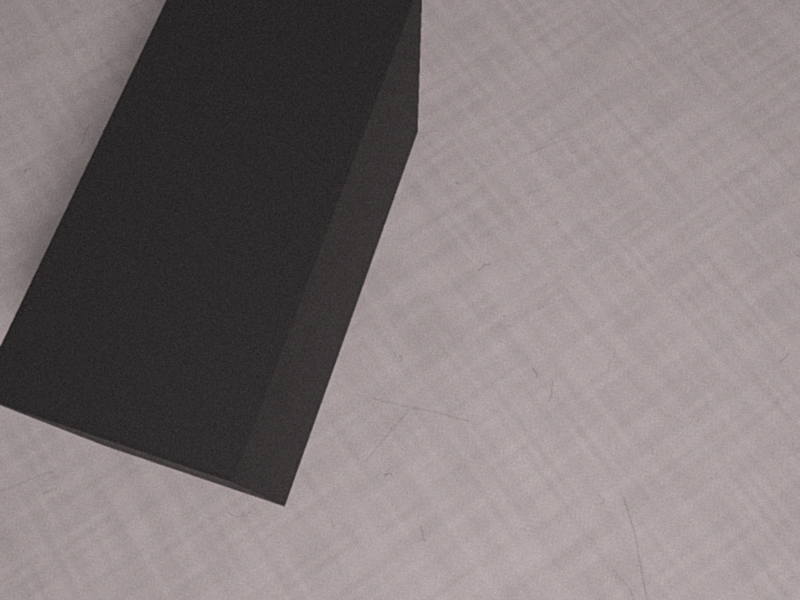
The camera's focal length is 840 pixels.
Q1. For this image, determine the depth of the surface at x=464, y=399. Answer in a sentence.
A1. The depth is 231 mm.

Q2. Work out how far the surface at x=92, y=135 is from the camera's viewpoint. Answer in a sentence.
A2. The depth is 256 mm.

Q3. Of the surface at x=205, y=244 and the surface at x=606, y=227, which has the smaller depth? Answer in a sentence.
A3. The surface at x=205, y=244 is in front.

